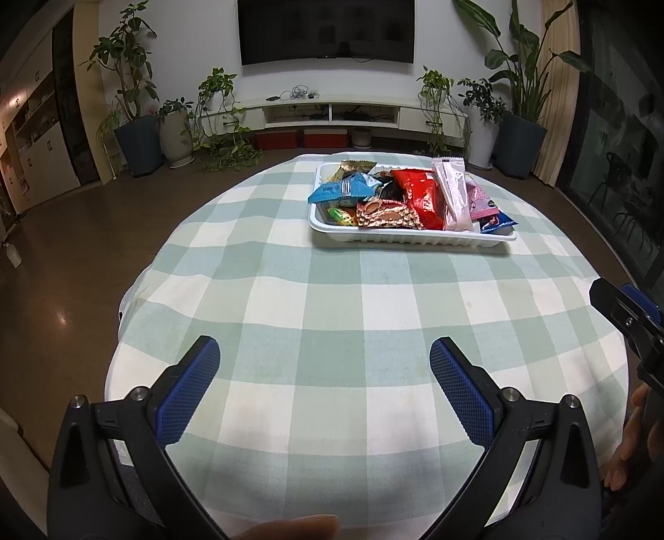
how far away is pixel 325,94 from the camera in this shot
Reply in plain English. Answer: Roughly 68.0 inches.
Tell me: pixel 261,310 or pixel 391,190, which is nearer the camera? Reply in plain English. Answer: pixel 261,310
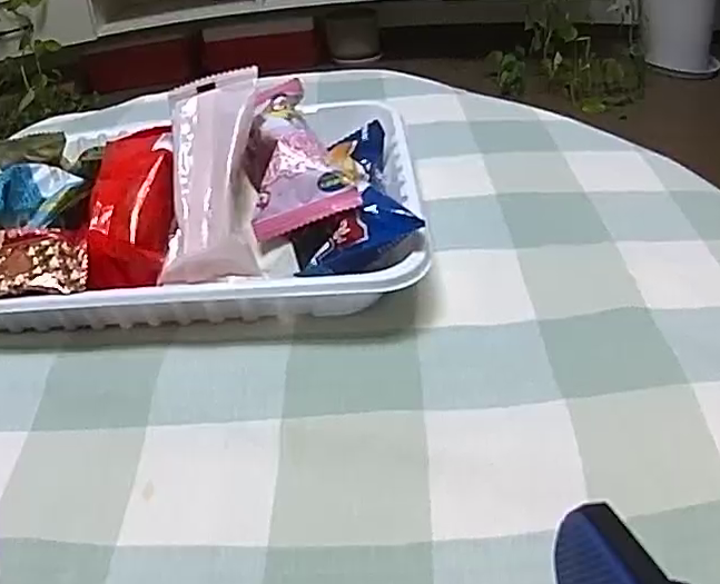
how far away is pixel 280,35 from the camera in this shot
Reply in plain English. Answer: Roughly 76.2 inches.
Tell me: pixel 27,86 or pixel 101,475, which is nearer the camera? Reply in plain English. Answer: pixel 101,475
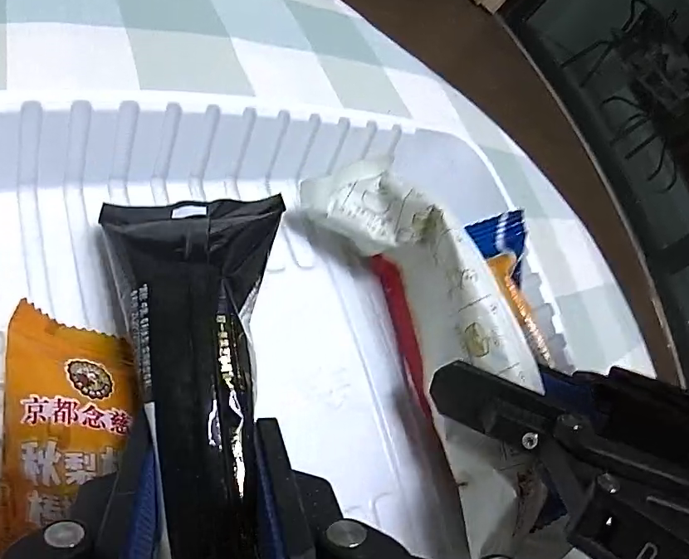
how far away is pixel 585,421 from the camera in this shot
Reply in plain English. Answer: Roughly 5.7 inches.
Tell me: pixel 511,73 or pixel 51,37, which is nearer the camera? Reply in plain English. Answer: pixel 51,37
